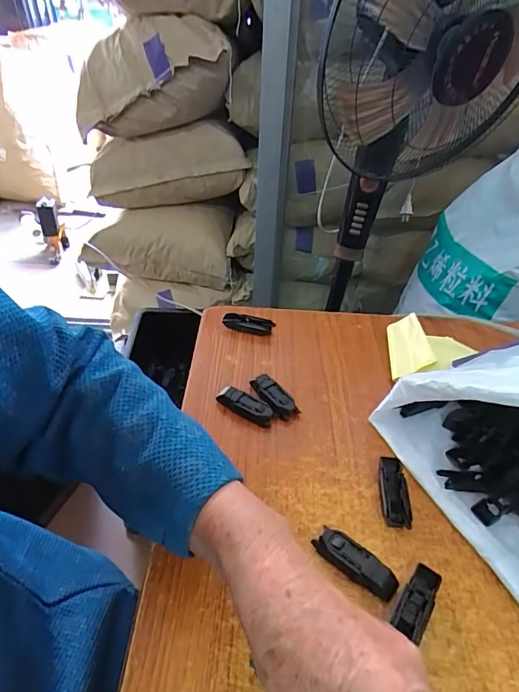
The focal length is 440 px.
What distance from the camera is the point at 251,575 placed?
22.4 cm

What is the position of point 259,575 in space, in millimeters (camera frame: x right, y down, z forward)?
(0, 116, 223)

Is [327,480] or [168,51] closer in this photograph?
[327,480]

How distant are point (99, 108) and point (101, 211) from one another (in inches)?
48.64

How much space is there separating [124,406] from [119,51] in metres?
1.105

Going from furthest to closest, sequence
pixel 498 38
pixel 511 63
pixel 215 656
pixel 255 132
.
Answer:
1. pixel 255 132
2. pixel 511 63
3. pixel 498 38
4. pixel 215 656

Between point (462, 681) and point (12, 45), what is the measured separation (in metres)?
2.918

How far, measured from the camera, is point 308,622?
208 millimetres

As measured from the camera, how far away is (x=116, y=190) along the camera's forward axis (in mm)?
1203

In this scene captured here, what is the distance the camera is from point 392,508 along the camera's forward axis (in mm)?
378

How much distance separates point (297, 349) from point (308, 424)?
4.65 inches

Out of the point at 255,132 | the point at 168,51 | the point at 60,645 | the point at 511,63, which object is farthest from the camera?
the point at 255,132

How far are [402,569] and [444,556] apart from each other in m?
0.039

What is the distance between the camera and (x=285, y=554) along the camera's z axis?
0.235 meters

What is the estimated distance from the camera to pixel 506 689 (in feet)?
0.948

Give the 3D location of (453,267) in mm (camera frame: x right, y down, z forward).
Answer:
(367, -148, 839)

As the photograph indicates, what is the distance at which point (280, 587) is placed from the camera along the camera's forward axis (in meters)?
0.219

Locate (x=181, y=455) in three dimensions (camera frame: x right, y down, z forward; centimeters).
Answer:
(-4.9, 6.8, 27.6)

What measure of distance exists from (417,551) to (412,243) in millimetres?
1047

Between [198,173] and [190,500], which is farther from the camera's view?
[198,173]

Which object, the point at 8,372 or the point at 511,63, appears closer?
the point at 8,372

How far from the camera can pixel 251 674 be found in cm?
29.0

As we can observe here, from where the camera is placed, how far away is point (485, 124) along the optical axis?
75.3 cm
